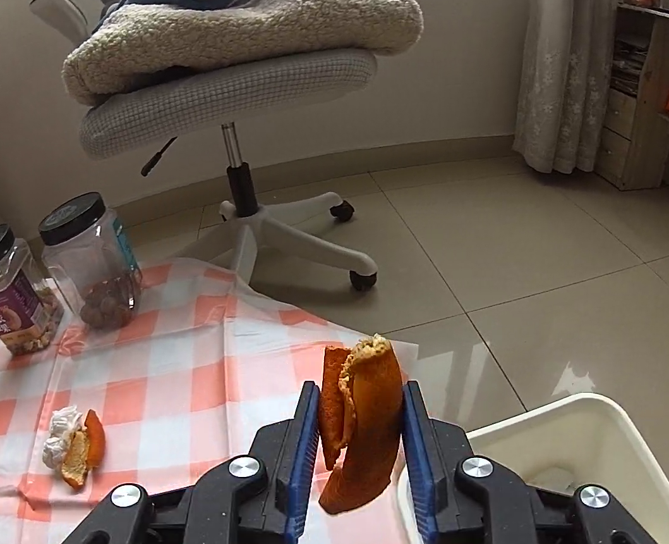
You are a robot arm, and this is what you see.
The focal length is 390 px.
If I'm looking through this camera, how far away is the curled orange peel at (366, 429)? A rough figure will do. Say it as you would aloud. one hundred one millimetres
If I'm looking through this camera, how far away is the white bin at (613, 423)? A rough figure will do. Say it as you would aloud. two hundred sixty-nine millimetres
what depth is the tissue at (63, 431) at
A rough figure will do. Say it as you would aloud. two hundred ninety-one millimetres
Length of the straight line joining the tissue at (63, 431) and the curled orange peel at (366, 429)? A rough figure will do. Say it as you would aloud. three hundred fifty-four millimetres
